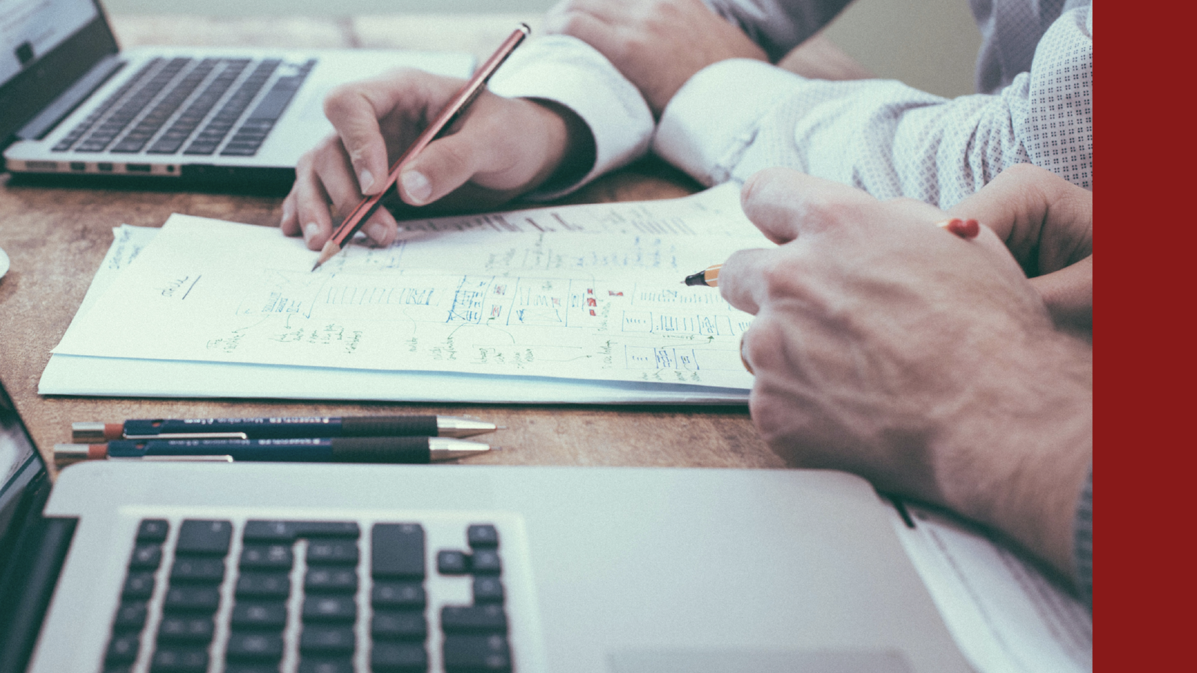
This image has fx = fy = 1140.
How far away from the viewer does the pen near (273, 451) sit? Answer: 36.5 cm
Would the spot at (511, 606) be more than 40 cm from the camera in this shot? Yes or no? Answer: no
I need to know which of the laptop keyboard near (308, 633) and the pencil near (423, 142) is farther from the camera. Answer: the pencil
